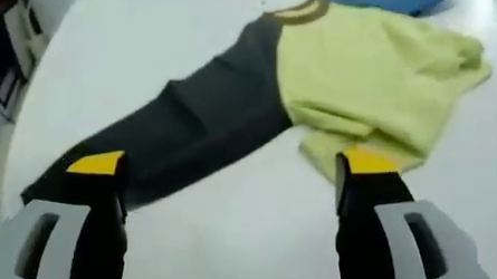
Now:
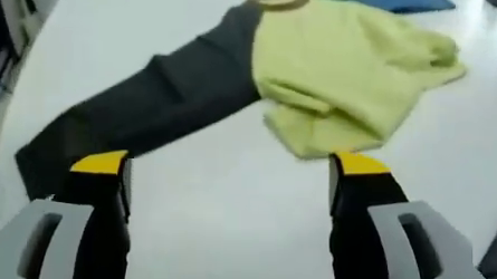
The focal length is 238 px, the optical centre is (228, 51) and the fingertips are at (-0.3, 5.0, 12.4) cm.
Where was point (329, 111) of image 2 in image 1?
[369, 133]
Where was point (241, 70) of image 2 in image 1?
[267, 94]
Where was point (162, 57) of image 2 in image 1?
[177, 82]
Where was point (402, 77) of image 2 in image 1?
[434, 86]
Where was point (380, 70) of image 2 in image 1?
[411, 81]
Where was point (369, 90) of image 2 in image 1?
[404, 105]
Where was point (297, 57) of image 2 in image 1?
[324, 73]
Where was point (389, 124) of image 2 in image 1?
[428, 139]
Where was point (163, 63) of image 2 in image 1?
[178, 88]
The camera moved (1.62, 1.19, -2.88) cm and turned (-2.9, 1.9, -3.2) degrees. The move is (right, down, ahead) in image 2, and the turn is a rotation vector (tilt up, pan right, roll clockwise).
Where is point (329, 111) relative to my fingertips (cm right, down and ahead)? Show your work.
Match in image 1: (369, 133)
Lens distortion: too large to triangulate
Estimated depth ≈ 23.1 cm
Right of the camera ≈ 10.6 cm
Down from the camera ≈ 6.3 cm
From the fingertips = (right, down, depth) - fingertips = (10.6, 6.3, 23.1) - (-0.3, 5.0, 12.4) = (10.9, 1.3, 10.7) cm
Would the fingertips close on that exact spot? no
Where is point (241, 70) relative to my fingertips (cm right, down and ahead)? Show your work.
Match in image 1: (267, 94)
Lens distortion: small
Without the rotation = (267, 94) rotated by (2.9, -1.9, 3.2) degrees = (257, 83)
Disparity in x = 257 - 241 = 16 px
Pixels from centre = 257 - 228 = 29 px
Depth = (focal length · move right - pixels from centre · move ahead) / disparity = (238 · 1.62 - 29 · (-2.88)) / 16 = (385.56 - (-83.52)) / 16 = 469.08 / 16 = 29.3 cm
Right of the camera = (x - centre x) · depth / focal length = (241 - 228) · 29.3 / 238 = 1.6 cm
Down from the camera = (y - centre y) · depth / focal length = (70 - 51) · 29.3 / 238 = 2.3 cm
From the fingertips = (right, down, depth) - fingertips = (1.6, 2.3, 29.3) - (-0.3, 5.0, 12.4) = (1.9, -2.7, 16.9) cm
Would the fingertips close on that exact spot? no
